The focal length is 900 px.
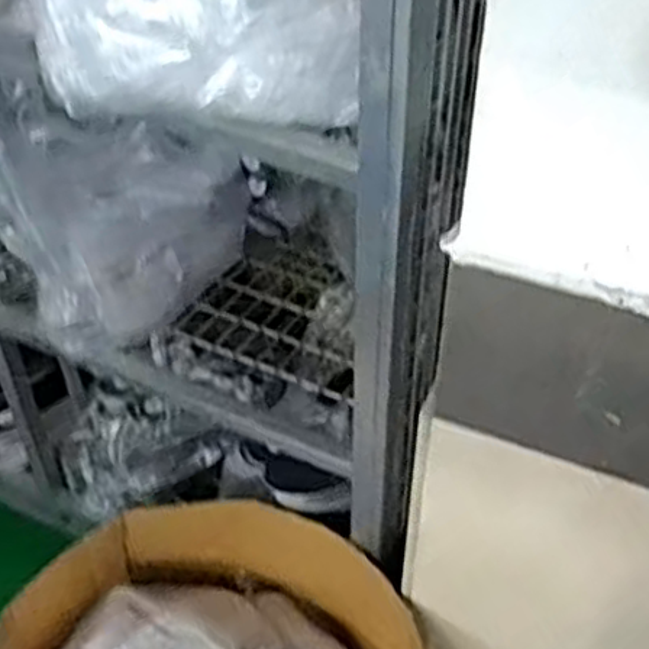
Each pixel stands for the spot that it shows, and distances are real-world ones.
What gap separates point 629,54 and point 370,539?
69.1 cm

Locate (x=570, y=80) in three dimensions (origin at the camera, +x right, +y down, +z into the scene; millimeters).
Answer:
(157, -156, 551)

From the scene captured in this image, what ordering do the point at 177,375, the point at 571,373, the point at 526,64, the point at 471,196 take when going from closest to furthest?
the point at 526,64
the point at 471,196
the point at 571,373
the point at 177,375

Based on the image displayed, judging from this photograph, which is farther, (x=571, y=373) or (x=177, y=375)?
(x=177, y=375)

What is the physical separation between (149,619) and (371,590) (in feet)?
0.903

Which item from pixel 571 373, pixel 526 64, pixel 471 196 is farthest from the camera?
pixel 571 373

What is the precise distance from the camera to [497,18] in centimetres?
54.7

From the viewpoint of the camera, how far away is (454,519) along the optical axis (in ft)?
2.996

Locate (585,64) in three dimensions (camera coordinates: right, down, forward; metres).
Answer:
(0.164, -0.163, 0.538)

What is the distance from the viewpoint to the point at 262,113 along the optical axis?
2.311 ft

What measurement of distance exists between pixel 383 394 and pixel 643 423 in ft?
0.843

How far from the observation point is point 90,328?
3.518 feet

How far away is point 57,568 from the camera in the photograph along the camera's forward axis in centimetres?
111.2

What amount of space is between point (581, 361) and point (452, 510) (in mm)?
267

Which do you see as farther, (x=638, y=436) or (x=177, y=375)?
(x=177, y=375)

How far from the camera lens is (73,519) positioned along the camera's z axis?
1427 millimetres

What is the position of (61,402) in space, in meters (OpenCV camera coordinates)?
(-0.377, 0.108, 1.368)

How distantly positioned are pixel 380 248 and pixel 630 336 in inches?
8.49

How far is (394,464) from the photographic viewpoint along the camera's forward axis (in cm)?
95.5

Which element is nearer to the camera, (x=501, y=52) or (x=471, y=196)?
(x=501, y=52)

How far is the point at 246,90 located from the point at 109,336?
468mm

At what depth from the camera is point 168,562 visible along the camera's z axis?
1.193 metres

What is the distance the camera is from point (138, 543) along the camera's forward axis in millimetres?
1151
